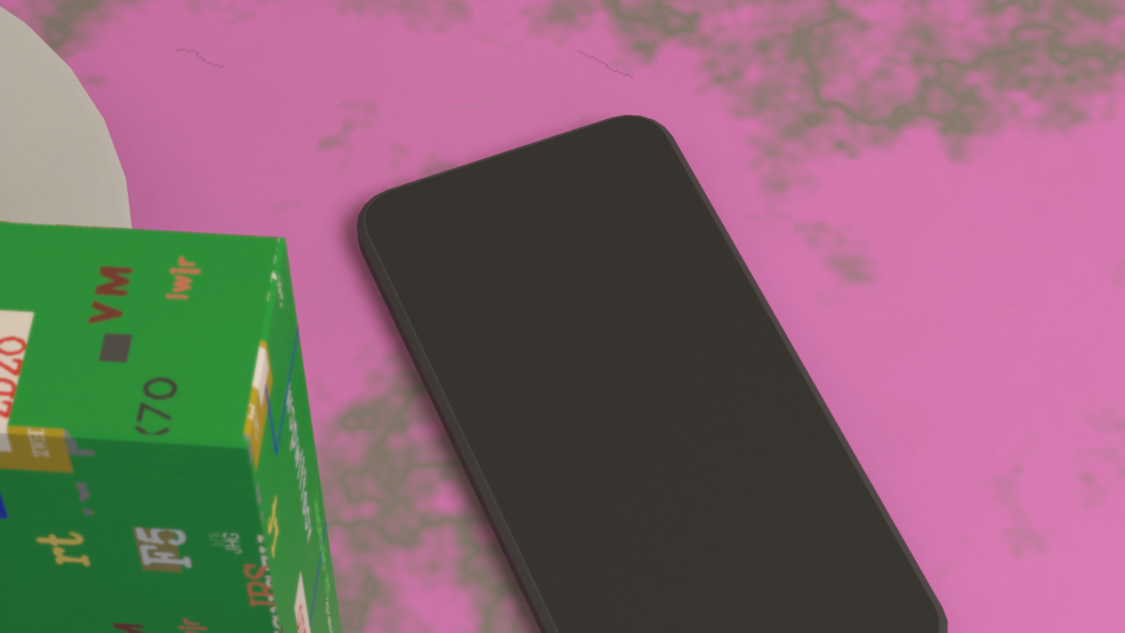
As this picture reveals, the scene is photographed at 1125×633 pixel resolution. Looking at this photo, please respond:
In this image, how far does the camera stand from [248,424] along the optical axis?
42.9 centimetres

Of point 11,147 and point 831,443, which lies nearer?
point 831,443

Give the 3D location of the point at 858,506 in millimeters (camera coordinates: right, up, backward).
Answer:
(61, -39, -609)

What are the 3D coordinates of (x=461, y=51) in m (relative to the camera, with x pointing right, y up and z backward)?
(-0.024, 0.063, -0.698)

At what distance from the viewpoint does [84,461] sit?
0.434m

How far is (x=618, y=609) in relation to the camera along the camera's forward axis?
1.951 feet

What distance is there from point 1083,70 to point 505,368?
16.3 cm

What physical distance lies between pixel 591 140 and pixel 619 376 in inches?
2.61

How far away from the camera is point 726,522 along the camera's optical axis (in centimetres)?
60.7

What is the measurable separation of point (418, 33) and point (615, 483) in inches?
5.60

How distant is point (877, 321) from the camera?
25.50 inches

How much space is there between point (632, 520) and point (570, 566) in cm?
1.7

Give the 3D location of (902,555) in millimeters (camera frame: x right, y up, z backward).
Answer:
(69, -49, -602)

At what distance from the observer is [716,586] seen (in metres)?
0.598

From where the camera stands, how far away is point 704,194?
66.1 centimetres

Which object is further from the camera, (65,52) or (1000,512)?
(65,52)

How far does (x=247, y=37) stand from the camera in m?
0.701

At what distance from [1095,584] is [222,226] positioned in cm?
21.0

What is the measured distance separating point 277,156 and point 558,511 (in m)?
0.123

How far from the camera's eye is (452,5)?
70.7 cm

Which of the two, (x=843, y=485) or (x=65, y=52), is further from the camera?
(x=65, y=52)
